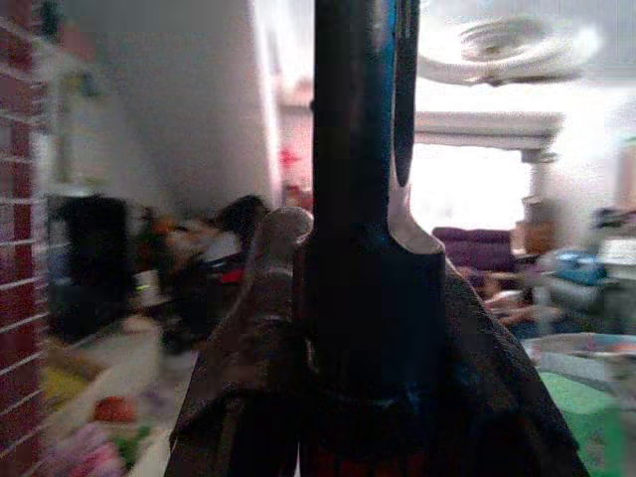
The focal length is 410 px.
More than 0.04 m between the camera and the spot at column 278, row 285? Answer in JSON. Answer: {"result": true}
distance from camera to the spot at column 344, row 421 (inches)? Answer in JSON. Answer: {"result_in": 2.3}
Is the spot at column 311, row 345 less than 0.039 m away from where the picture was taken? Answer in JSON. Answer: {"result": false}
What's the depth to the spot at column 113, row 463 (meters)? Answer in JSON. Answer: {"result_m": 0.846}
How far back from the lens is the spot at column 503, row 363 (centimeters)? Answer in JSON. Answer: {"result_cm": 5.9}
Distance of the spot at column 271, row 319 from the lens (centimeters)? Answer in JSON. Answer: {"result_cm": 6.3}
